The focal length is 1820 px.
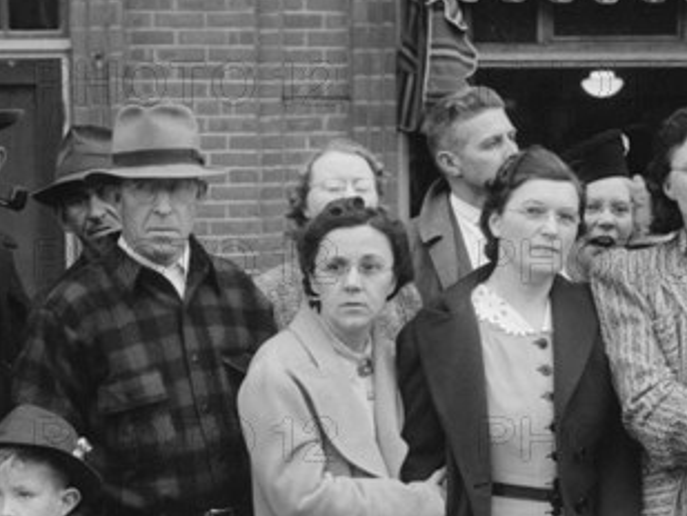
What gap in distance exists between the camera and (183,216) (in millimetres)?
4936

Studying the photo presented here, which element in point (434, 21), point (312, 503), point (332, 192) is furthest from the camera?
point (434, 21)

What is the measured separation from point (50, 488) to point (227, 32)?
3.96 metres

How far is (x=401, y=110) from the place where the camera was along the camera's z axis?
824cm

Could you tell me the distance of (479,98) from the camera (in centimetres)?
570

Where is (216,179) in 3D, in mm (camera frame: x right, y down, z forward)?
(-559, -348, 8028)

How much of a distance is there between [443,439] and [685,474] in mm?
644

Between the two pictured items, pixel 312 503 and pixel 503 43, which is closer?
pixel 312 503

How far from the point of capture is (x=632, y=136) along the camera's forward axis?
8.48 m

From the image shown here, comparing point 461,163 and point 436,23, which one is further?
point 436,23

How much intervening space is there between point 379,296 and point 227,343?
467 millimetres

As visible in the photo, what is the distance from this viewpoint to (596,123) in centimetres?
856

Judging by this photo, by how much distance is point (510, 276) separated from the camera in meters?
4.93

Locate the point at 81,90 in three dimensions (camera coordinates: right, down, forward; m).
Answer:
(-1.16, -0.74, 8.02)

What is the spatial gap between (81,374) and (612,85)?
4.42m

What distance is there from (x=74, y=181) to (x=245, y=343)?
4.49ft

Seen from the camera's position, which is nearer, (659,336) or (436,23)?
(659,336)

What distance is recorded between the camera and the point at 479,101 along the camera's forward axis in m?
5.69

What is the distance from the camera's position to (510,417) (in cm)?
478

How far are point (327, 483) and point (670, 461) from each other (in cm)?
93

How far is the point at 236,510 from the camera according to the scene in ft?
15.9

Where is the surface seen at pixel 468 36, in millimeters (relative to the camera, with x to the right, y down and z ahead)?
(550, -980, 8151)

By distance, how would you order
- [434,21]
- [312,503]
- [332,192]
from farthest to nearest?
1. [434,21]
2. [332,192]
3. [312,503]
